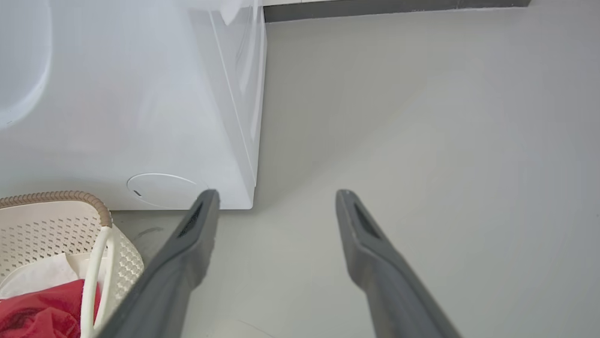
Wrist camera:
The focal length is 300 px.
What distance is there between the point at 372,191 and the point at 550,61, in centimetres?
about 52.4 cm

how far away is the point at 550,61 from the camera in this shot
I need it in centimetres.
about 67.7 cm

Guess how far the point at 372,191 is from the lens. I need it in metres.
about 0.509 m

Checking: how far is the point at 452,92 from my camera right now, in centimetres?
about 63.3 cm

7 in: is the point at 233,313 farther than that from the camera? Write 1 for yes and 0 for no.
1

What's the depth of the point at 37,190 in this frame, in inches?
about 15.8 in

